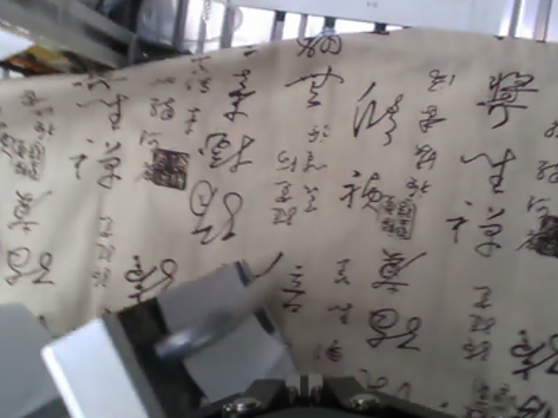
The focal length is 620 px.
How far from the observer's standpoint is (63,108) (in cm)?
51.4

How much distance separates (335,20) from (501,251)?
22.1 cm

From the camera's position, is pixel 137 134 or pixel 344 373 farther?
pixel 137 134

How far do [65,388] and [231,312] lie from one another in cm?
8.0

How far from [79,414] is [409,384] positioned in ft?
0.976

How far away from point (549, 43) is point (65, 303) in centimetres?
43.3

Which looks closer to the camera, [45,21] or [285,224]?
[45,21]

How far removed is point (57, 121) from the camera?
1.724 feet

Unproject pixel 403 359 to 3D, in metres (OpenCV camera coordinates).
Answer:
(0.097, 0.117, 0.481)

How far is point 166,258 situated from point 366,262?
16.1cm

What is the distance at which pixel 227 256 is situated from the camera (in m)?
0.504

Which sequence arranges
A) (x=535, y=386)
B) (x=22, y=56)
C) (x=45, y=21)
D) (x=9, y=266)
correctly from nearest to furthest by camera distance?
(x=45, y=21), (x=535, y=386), (x=22, y=56), (x=9, y=266)

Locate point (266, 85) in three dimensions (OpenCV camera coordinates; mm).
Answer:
(-10, -98, 496)

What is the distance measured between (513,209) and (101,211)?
327 millimetres

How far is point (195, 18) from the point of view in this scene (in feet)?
1.661

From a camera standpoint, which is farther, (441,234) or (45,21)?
(441,234)

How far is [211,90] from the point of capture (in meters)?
0.504

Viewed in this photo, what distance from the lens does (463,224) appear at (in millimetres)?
475

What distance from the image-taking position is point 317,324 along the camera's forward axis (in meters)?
0.492

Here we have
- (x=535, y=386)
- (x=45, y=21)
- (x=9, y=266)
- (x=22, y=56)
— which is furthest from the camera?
(x=9, y=266)

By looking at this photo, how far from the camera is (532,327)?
46.7 centimetres

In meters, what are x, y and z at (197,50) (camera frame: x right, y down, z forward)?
(-0.065, -0.127, 0.508)

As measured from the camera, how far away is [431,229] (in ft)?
1.571
